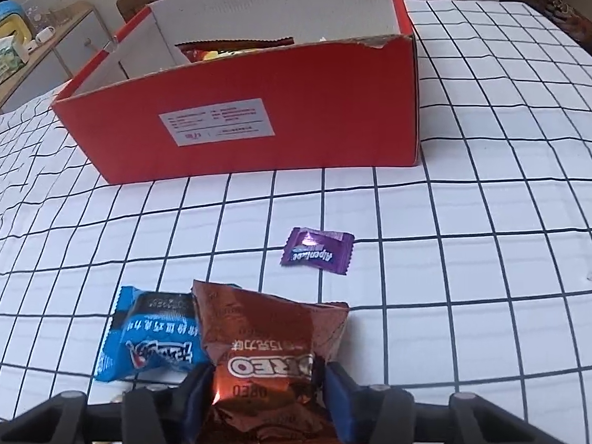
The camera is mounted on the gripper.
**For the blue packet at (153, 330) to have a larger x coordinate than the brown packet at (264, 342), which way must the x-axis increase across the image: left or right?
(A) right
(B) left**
B

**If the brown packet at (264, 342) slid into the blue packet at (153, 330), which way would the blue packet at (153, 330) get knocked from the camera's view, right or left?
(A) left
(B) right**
A

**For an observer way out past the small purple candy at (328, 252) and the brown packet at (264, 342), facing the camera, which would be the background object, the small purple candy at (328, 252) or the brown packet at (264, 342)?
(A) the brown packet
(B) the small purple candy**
A

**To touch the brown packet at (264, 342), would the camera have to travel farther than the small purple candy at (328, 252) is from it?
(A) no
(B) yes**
A

